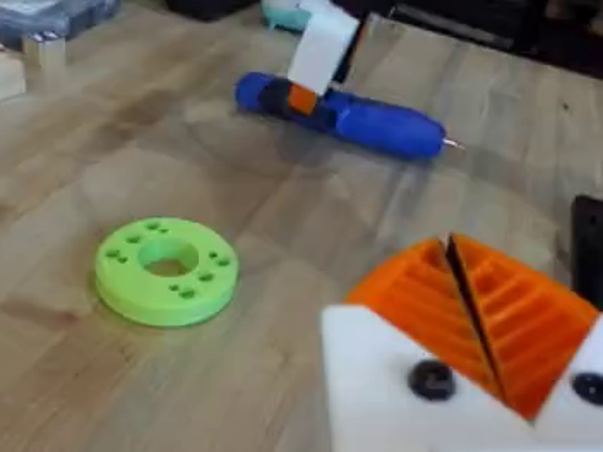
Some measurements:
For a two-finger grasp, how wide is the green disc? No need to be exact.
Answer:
8 cm
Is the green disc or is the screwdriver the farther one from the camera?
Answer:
the screwdriver
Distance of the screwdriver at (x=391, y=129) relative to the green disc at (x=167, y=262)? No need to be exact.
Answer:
26 cm
